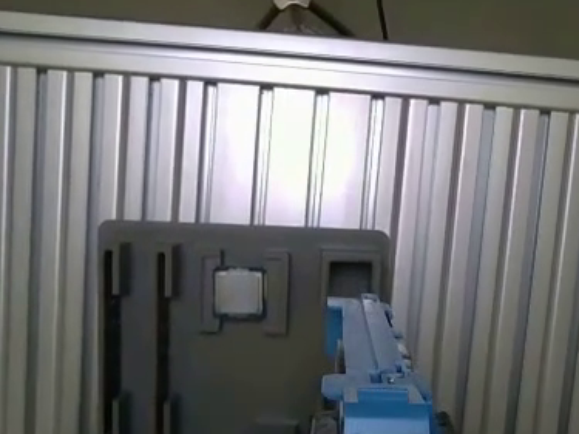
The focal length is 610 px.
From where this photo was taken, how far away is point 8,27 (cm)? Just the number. 44.8
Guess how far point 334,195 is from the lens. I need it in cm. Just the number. 43.7
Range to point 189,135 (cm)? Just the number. 44.2
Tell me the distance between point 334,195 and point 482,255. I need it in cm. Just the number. 11.5
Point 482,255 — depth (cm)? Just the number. 43.1
